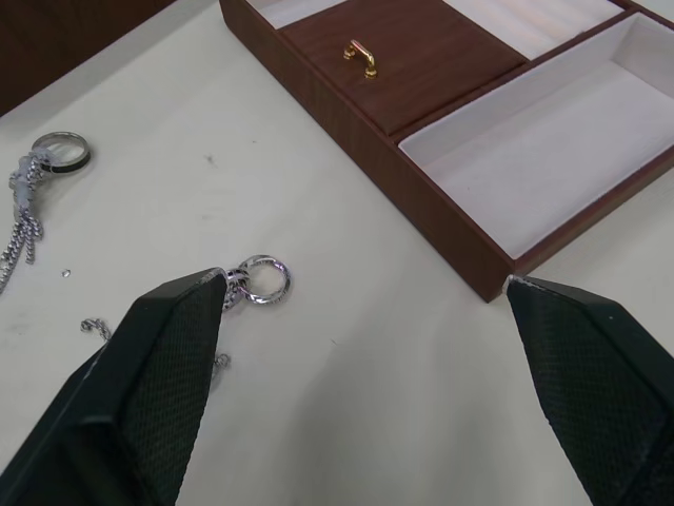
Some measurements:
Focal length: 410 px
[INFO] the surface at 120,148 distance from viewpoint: 18.9 centimeters
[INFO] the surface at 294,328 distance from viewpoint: 14.6 centimeters
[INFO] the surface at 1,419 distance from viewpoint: 13.1 centimeters
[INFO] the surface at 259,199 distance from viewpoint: 17.4 centimeters
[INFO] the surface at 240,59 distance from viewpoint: 22.0 centimeters
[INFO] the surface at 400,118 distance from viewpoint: 15.6 centimeters
